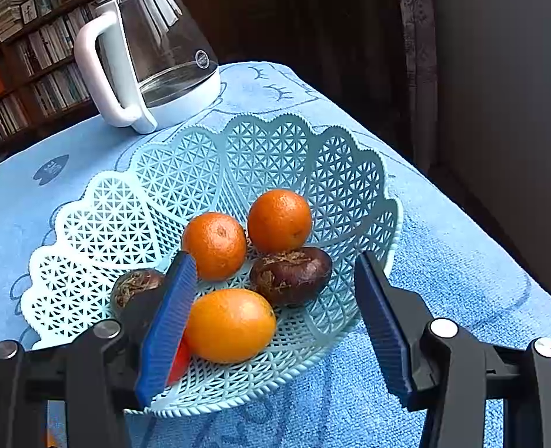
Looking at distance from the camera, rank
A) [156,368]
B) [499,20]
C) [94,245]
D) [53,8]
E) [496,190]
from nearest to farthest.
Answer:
[156,368]
[94,245]
[499,20]
[496,190]
[53,8]

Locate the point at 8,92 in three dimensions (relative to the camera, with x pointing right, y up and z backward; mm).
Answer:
(-1537, 686, -1549)

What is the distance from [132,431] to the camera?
0.15 m

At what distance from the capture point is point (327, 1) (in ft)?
3.59

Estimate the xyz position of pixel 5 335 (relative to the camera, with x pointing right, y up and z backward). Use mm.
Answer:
(-208, -97, -216)

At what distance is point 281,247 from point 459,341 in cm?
13.8

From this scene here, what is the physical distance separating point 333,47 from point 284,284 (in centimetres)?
128.5

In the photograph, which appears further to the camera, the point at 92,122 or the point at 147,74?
the point at 92,122

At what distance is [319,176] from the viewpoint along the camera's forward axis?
23.0 centimetres

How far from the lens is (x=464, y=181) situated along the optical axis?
1.00 meters

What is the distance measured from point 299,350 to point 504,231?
35.97 inches

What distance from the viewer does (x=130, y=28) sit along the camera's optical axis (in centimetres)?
35.4

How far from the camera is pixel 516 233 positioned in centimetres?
78.1

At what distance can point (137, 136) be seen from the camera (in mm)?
426

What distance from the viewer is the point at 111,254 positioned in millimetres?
233

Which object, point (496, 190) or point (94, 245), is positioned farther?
point (496, 190)

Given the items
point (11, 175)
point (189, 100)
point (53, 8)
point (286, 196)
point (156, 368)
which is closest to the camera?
point (156, 368)

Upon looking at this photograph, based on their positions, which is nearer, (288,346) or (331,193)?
(288,346)

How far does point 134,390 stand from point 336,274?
0.439 feet

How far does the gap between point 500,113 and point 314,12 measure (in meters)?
0.84

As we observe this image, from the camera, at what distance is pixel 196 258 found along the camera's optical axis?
0.652ft

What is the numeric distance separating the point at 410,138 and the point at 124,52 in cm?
94.0

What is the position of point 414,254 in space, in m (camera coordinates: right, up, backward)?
(0.078, -0.019, -0.193)
